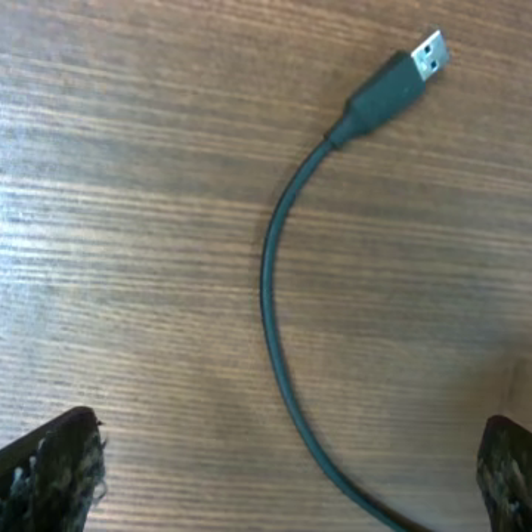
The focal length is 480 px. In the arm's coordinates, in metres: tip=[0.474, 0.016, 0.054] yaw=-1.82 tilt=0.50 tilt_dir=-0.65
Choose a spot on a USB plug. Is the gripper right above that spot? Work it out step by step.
USB plug: at (392, 89)
Spot straight below the gripper: (250, 369)
Error right in the image ≈ 0.044 m
Error up in the image ≈ 0.094 m
Image right, in the arm's axes = (cos(yaw), sin(yaw)) = (cos(-1.82), sin(-1.82)) = (-0.247, -0.969)
Image up, in the arm's axes = (-sin(yaw), cos(yaw)) = (0.969, -0.247)
Move = error right * image right + error up * image up = 0.044 * (-0.247, -0.969) + 0.094 * (0.969, -0.247) = (0.080, -0.066) m
Target = tip + move = (0.474, 0.016) + (0.080, -0.066) = (0.554, -0.050) m
Length of the move = sqrt(0.080^2 + (-0.066)^2) = 0.104 m
Lined up (within 0.02 m)? 0.104 >= 0.02, so no
